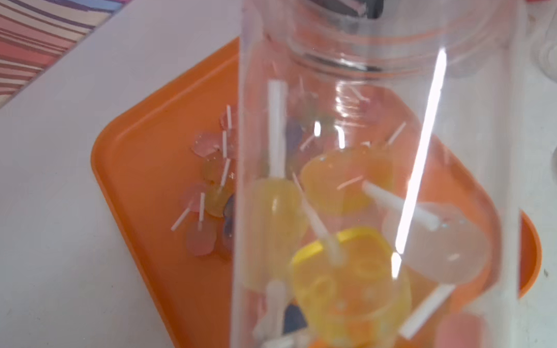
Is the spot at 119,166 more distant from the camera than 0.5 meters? no
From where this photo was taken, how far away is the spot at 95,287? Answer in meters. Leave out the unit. 0.281
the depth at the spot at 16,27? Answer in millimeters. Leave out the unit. 432
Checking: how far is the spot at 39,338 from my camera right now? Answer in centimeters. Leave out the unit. 27.4
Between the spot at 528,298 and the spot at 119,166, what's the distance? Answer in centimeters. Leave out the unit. 32.7
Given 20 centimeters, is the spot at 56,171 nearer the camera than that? no
